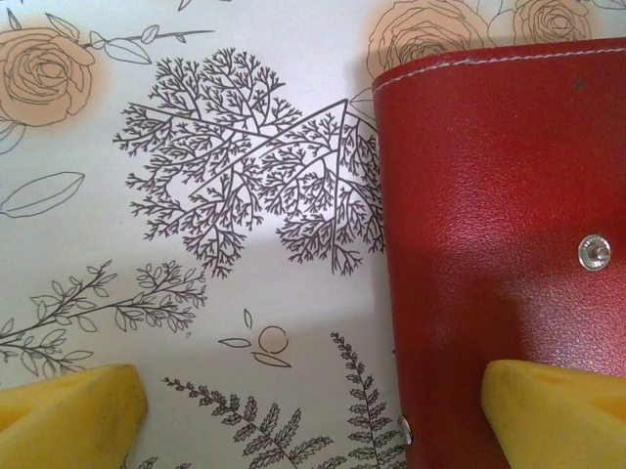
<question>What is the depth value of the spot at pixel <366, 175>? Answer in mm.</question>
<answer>105</answer>
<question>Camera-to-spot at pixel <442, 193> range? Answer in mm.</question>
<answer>89</answer>
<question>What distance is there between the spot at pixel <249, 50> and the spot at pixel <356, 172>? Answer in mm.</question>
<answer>44</answer>
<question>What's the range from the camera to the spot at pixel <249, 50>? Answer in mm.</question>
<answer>103</answer>
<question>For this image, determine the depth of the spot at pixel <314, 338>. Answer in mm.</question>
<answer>100</answer>
